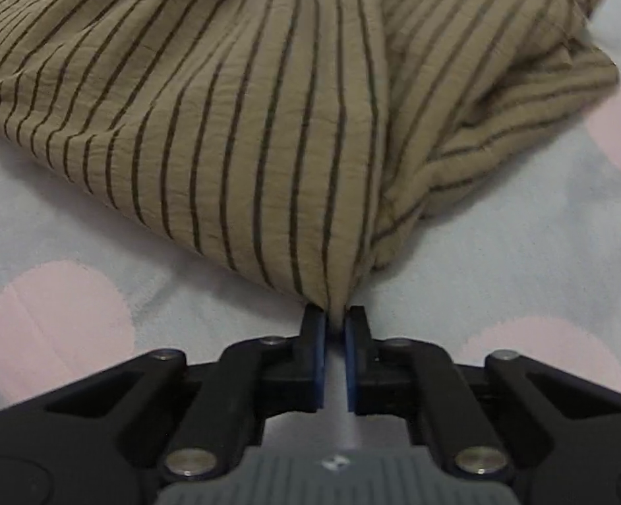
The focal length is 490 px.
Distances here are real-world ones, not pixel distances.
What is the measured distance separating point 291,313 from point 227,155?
60 millimetres

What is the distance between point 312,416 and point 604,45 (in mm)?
241

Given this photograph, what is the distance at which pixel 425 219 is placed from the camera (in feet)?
0.60

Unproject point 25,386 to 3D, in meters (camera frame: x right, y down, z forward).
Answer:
(-0.111, 0.055, 0.166)

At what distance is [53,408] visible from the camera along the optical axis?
6.9 cm

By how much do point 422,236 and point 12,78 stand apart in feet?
0.62

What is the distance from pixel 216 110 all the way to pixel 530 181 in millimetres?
126

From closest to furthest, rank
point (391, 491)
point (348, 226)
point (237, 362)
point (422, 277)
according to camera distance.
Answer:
point (391, 491) → point (237, 362) → point (348, 226) → point (422, 277)

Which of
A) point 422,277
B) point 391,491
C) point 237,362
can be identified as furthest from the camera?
point 422,277

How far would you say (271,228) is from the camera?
13.9cm

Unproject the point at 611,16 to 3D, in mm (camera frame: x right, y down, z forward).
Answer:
(181, -138, 232)

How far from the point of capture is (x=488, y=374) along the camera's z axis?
8.9cm

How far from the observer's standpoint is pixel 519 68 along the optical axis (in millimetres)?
194

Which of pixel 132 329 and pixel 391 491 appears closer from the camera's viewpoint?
pixel 391 491

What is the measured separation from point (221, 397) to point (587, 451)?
0.181 ft

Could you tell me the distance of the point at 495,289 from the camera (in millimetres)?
169

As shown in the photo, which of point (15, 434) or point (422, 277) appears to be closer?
point (15, 434)

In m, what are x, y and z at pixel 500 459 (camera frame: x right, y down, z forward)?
(0.024, 0.028, 0.058)

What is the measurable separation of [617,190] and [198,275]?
0.575ft

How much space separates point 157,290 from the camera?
18.1 cm

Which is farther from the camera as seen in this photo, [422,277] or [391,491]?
[422,277]

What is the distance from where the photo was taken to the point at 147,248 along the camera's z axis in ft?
0.62

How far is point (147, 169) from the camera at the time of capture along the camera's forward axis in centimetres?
15.0
